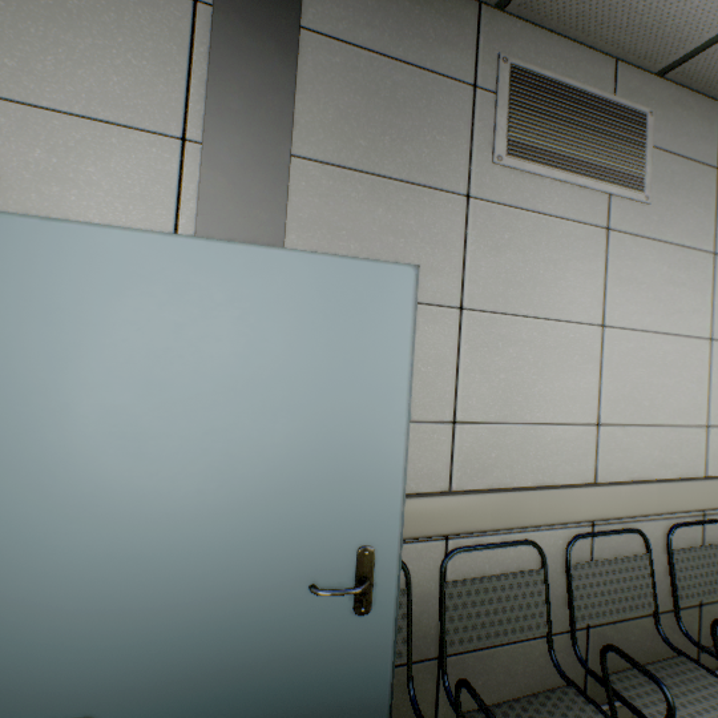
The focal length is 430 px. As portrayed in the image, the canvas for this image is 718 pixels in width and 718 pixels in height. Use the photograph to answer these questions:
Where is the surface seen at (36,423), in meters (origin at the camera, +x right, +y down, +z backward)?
(-0.90, 0.18, -1.24)

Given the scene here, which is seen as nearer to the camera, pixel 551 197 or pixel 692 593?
pixel 551 197

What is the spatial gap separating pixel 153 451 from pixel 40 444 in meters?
0.29

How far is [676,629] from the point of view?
2256 millimetres

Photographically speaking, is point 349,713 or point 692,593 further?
point 692,593

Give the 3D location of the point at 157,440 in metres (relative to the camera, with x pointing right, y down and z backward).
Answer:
(-0.60, 0.24, -1.31)

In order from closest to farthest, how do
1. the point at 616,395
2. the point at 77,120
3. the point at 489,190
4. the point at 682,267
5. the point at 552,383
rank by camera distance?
1. the point at 77,120
2. the point at 489,190
3. the point at 552,383
4. the point at 616,395
5. the point at 682,267

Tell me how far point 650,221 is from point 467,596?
6.71ft

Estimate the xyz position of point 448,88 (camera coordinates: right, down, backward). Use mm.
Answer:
(385, -1154, -1755)

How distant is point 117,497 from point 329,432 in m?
0.64

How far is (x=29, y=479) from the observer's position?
124 centimetres

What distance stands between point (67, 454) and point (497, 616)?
170 centimetres

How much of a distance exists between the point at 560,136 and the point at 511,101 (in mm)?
299

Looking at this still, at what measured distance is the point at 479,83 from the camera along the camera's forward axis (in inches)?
70.9

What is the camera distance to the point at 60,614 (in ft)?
4.15

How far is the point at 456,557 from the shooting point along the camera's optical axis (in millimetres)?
1822

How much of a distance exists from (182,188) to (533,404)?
1.68m

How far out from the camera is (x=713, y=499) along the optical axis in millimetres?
2268

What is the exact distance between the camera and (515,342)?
6.21ft

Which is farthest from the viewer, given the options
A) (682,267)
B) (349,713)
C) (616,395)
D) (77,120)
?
(682,267)

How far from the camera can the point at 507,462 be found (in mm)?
1892

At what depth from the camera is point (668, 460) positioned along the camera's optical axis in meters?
2.22

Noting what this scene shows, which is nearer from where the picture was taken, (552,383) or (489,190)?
(489,190)
